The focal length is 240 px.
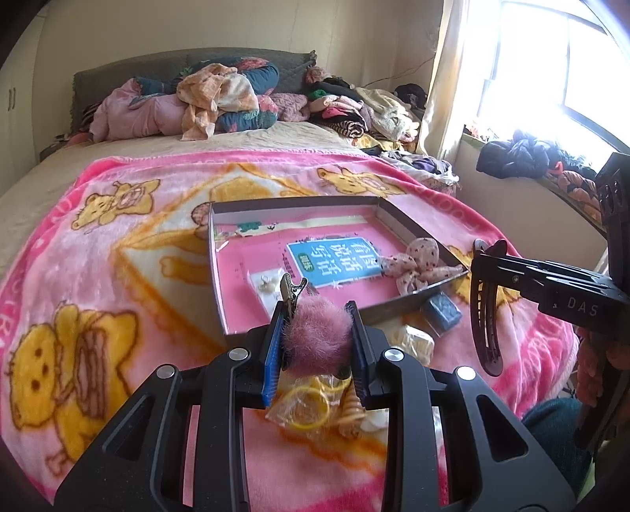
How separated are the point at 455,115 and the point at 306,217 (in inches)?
70.12

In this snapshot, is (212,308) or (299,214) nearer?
(212,308)

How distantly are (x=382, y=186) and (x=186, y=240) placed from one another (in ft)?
1.620

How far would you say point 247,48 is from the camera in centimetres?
149.0

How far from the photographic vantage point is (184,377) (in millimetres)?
65

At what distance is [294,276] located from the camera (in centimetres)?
28.1

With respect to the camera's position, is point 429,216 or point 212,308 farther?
point 429,216

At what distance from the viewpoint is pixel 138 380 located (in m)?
0.138

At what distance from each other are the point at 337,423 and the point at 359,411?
0.021 metres

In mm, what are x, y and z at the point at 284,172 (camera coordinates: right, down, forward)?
(-73, -194, 581)

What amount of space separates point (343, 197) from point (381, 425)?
1.154 ft

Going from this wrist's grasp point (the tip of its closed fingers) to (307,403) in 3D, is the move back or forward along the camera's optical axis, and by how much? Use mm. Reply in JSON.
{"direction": "forward", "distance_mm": 24}

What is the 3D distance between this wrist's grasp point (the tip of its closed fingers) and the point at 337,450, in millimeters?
120

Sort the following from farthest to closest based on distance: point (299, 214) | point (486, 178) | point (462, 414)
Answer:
point (486, 178) → point (299, 214) → point (462, 414)

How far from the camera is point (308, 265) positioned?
0.976ft

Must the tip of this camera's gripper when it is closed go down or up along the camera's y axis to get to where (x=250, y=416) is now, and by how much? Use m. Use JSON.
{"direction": "down", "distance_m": 0.091}

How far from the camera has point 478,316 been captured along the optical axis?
14.9 cm

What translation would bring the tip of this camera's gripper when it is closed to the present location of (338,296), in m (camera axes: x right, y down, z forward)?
(0.026, 0.016, 0.133)

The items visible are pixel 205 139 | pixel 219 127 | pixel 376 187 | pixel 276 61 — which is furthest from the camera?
pixel 276 61

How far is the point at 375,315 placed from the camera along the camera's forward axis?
0.735 feet

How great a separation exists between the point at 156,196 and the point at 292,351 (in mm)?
450

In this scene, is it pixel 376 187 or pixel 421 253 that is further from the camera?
pixel 376 187

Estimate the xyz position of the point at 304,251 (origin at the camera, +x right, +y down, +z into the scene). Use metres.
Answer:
(-0.013, 0.001, 0.317)

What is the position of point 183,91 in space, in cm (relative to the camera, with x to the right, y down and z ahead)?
(-63.9, -78.1, 87.1)

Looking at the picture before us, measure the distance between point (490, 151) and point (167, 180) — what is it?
1885 millimetres

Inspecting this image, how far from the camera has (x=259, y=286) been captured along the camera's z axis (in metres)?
0.240

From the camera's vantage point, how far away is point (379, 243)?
36.9 centimetres
